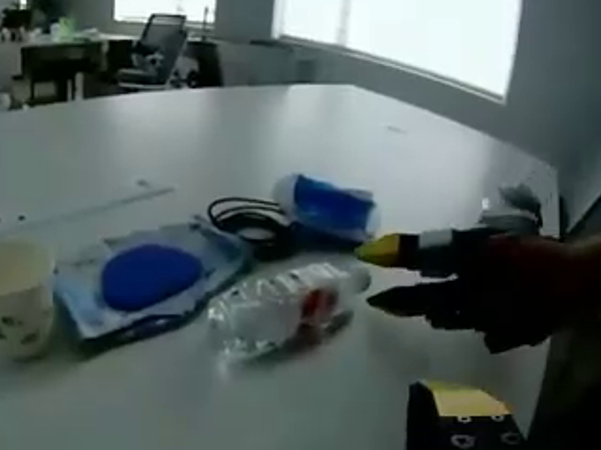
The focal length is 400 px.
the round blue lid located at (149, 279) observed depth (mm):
368
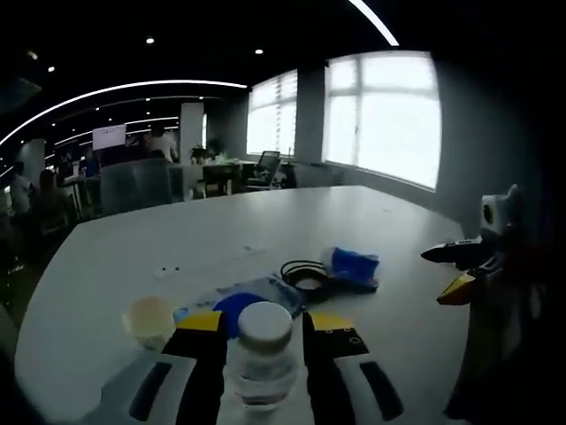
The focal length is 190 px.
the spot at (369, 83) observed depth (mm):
1754
